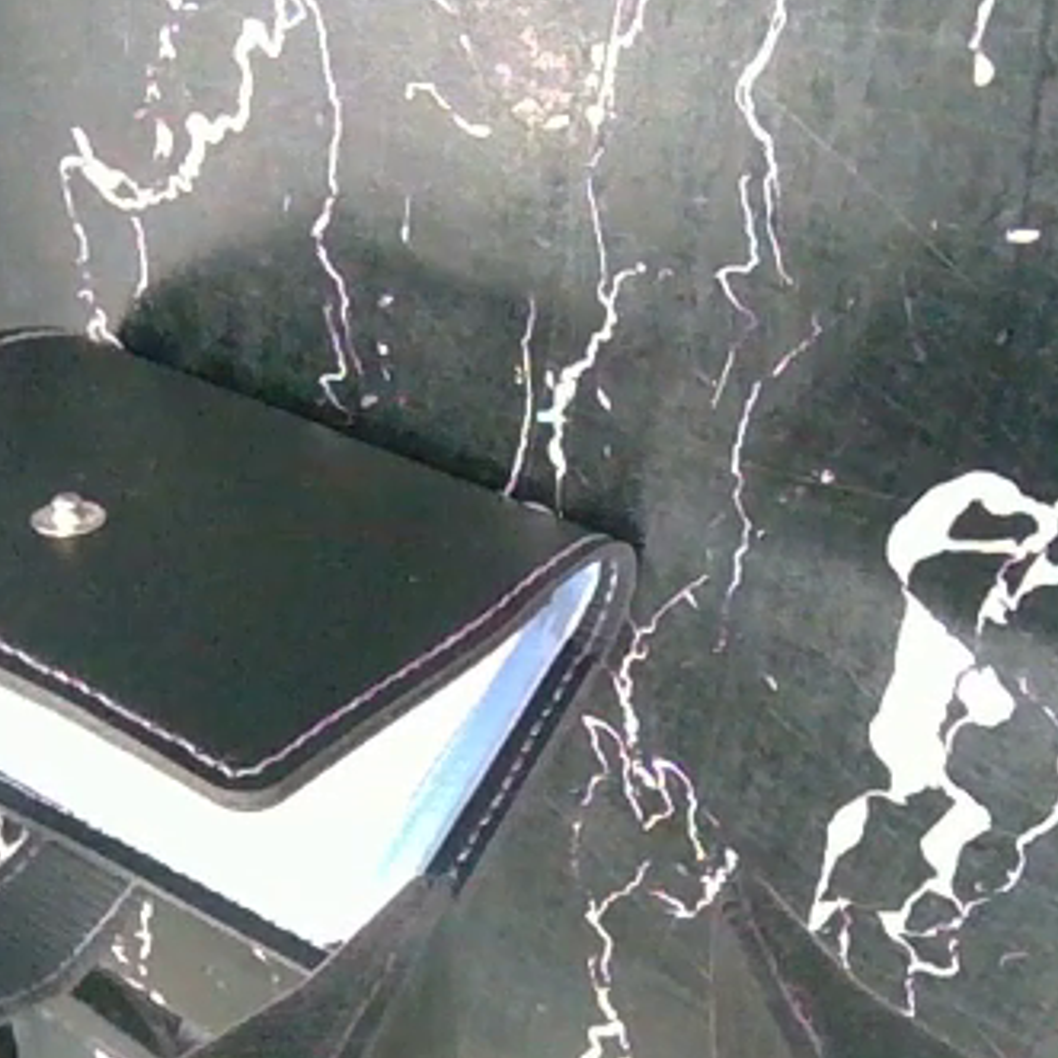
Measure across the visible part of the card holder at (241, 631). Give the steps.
Physical size ≈ 6.8 cm
Edge pixels: (6, 783), (213, 387)
Apparent size = √((213 - 6)² + (783 - 387)²) = 447 px
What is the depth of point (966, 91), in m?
0.15
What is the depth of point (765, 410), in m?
0.18
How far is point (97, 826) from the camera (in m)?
0.19
